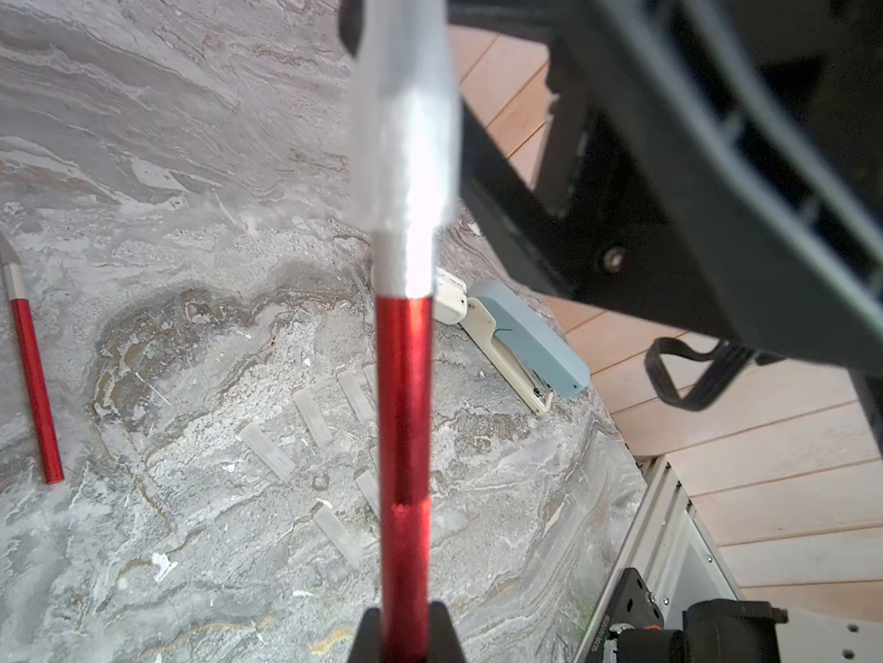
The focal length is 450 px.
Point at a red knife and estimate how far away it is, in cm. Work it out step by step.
Position in the image: (39, 401)
Endpoints: (5, 236), (56, 482)
Size in pixels = √((56 - 5)² + (482 - 236)²) = 251 px
Real size ≈ 13.1 cm
Distance = focal length · real size / size in pixels = 450 · 13.1 / 251 = 23.5 cm
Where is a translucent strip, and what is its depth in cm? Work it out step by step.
Position in the image: (264, 448)
Endpoints: (245, 427), (290, 474)
Size in pixels = √((290 - 245)² + (474 - 427)²) = 65 px
Real size ≈ 4.0 cm
Distance = focal length · real size / size in pixels = 450 · 4.0 / 65 = 27.7 cm
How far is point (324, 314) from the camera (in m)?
0.36
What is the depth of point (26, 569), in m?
0.21
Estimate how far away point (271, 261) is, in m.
0.35
